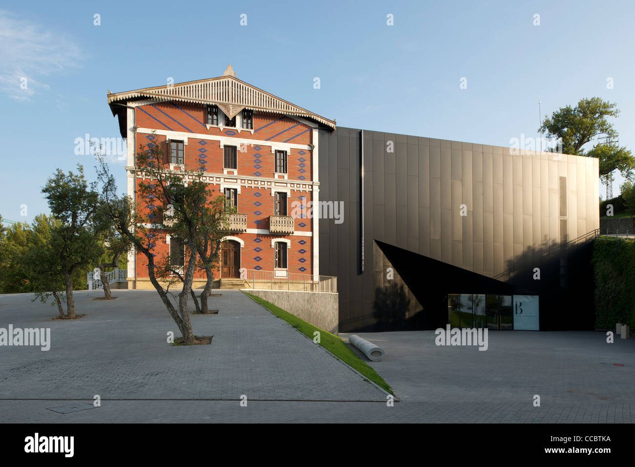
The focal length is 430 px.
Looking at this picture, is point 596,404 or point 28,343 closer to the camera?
point 596,404

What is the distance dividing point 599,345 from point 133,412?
26.5m

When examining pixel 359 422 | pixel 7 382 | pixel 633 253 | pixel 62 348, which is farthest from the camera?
pixel 633 253

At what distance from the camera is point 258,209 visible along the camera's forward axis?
1208 inches

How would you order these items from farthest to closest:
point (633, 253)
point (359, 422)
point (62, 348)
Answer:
point (633, 253)
point (62, 348)
point (359, 422)

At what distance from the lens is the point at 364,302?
30.2m

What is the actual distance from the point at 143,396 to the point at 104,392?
0.90 m

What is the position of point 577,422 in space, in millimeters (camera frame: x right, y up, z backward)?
(4808, -3505, -8023)

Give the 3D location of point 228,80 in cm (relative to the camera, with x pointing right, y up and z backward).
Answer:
(-619, 1063, -3008)

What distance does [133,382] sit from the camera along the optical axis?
31.1ft

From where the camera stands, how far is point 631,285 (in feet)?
97.9

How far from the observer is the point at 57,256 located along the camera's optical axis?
18.2 metres

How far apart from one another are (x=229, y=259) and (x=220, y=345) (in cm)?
1720

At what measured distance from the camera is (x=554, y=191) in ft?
112

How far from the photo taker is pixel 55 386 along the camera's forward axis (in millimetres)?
9219

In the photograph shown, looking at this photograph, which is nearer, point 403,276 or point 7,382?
point 7,382

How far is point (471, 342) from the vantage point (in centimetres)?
2548

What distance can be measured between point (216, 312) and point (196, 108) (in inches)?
642

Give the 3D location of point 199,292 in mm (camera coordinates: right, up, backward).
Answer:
(-7198, -3577, -26328)

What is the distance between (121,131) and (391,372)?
2822 cm

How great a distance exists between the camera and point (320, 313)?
90.2ft

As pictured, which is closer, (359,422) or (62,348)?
(359,422)

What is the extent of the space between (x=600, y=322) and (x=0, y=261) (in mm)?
52287
